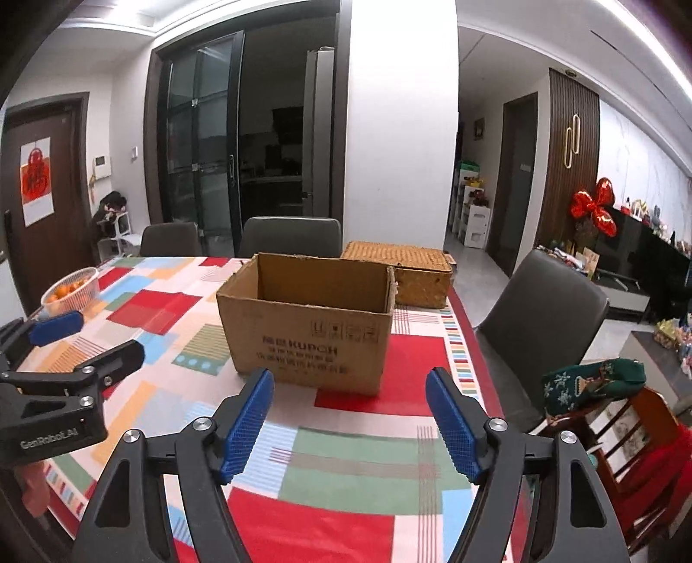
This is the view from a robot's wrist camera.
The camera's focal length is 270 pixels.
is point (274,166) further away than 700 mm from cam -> yes
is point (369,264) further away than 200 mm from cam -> yes
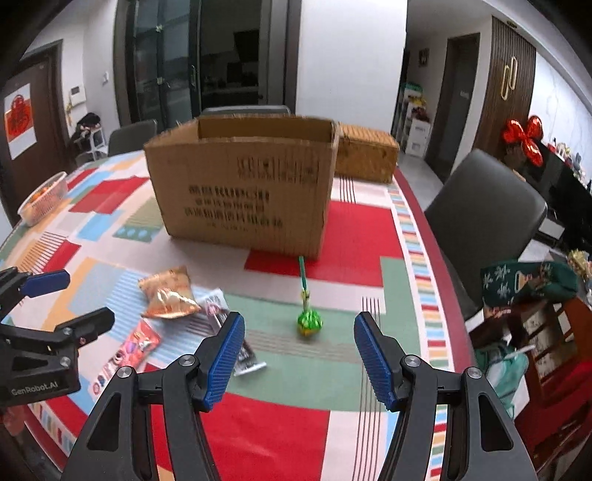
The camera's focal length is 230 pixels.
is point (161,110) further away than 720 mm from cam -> yes
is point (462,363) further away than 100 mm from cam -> yes
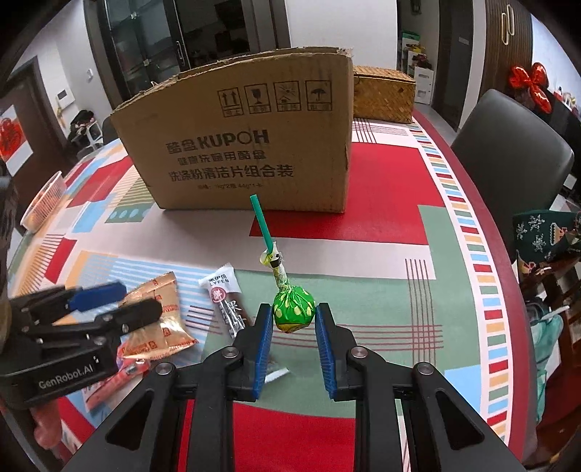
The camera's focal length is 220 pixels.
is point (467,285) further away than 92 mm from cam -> yes
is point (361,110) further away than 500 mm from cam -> no
